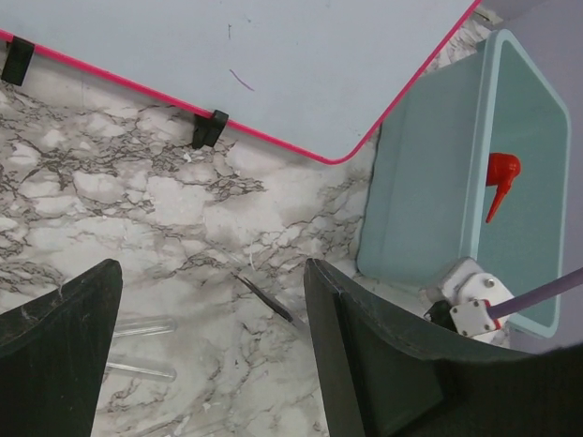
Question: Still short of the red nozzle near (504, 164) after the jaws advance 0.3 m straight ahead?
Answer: no

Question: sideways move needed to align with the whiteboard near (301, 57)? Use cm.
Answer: Roughly 6 cm right.

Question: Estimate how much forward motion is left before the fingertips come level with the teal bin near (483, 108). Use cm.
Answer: Roughly 24 cm.

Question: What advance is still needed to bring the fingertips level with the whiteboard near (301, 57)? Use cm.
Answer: 23 cm from the fingertips.

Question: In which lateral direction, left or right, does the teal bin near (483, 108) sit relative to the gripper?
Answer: Right, no doubt.

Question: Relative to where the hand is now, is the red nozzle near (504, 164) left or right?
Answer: right

